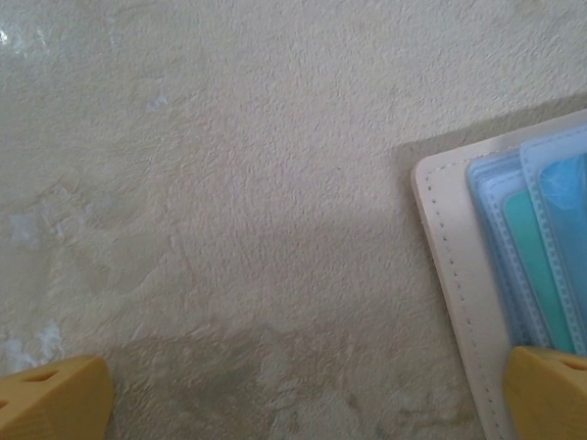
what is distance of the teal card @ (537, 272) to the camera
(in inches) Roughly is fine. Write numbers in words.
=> Three inches.
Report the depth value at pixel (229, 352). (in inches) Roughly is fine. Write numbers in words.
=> Four inches.
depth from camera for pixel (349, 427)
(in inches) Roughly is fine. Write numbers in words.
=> Four inches.
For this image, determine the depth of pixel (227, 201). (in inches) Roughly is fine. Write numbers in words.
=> Four inches.
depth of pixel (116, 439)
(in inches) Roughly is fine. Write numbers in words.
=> Four inches.
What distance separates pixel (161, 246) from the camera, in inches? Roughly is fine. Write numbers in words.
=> Four inches.
